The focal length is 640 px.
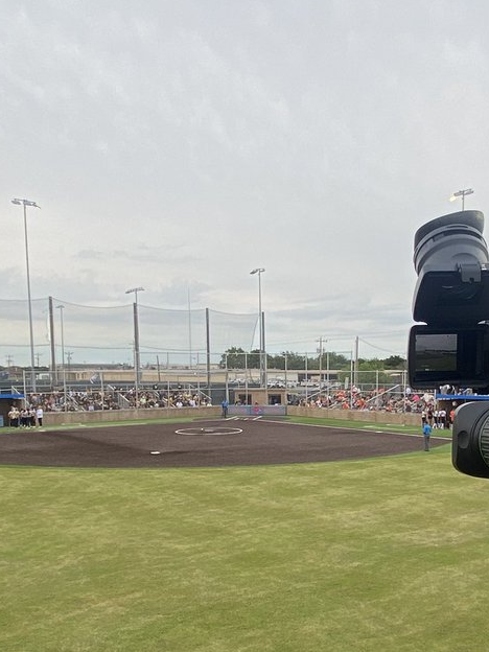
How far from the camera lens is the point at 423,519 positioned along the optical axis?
942 cm

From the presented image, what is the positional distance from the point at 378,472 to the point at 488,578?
28.2 feet

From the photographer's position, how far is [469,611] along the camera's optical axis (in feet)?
17.1

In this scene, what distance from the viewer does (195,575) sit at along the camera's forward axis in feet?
22.6

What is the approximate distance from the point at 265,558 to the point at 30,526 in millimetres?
4474

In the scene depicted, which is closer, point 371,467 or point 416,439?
point 371,467

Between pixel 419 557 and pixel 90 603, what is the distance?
3.76 metres

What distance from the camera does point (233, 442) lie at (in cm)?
2327

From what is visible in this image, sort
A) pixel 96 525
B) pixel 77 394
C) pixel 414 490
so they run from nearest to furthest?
pixel 96 525, pixel 414 490, pixel 77 394

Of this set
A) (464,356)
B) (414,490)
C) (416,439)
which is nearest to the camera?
(464,356)

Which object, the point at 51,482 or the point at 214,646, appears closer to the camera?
the point at 214,646

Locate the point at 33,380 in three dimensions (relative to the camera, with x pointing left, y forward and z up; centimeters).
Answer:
(1226, 3986, -352)

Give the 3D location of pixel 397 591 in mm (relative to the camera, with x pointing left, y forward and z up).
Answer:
(-1510, 5933, -2639)

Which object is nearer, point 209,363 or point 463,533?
point 463,533

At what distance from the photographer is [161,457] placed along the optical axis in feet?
63.2

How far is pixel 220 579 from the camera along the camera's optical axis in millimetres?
6665

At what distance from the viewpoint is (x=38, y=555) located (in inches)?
325

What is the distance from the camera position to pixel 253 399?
50462 millimetres

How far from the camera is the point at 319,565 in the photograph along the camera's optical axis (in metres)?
7.03

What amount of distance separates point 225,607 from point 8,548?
423 cm

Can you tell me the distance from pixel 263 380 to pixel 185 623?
45532 millimetres

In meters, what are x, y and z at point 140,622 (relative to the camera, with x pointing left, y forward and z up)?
(0.93, 5.50, -2.62)

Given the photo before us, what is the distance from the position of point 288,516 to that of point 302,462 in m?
7.26
